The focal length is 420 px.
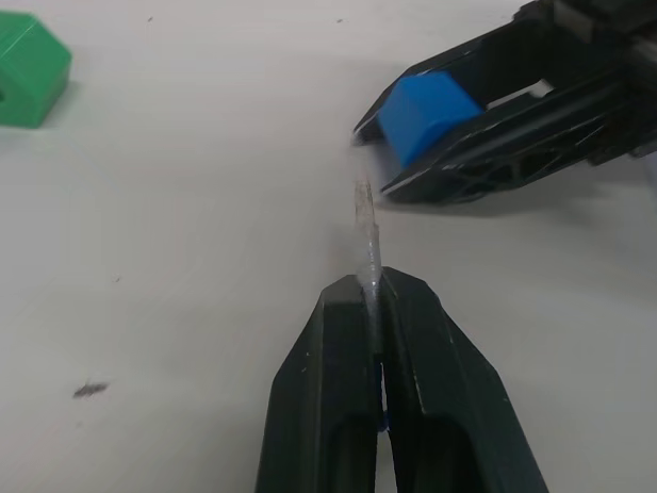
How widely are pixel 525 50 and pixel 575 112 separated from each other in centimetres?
5.1

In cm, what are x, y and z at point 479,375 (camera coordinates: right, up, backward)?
(2.3, -2.0, -6.4)

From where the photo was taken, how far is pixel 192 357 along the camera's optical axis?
0.347 feet

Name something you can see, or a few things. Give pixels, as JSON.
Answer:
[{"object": "lace", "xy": [367, 243]}]

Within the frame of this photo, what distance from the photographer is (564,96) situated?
118 millimetres

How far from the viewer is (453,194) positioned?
133 mm

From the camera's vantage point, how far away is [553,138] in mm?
119

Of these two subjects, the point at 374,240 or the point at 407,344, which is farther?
the point at 374,240

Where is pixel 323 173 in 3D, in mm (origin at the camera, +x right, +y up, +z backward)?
(-2, 26, -146)

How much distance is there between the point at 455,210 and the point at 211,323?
0.084 m

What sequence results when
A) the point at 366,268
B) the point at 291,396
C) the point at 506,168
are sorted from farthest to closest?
the point at 506,168 > the point at 366,268 > the point at 291,396

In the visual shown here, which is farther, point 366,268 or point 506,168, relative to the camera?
point 506,168

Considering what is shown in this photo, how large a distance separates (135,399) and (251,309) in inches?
1.38

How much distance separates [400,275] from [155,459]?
67 mm

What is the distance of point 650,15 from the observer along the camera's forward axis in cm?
11.2

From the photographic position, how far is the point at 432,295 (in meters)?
0.078

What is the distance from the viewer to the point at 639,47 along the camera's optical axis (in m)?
0.111

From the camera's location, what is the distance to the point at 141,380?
0.334 ft
